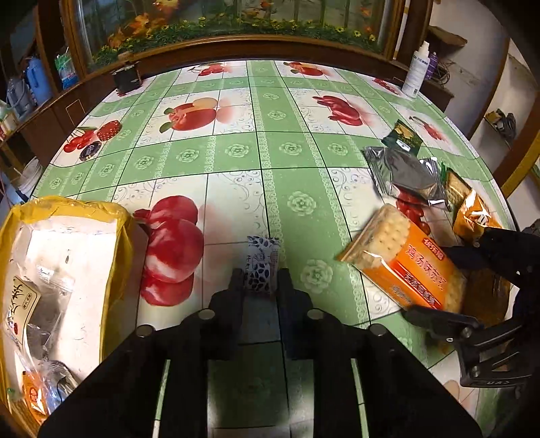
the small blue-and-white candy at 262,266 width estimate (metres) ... 0.020
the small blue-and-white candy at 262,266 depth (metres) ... 0.126
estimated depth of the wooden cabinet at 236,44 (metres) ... 0.735
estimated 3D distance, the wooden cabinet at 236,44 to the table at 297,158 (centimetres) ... 98.4
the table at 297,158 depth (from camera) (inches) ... 7.4
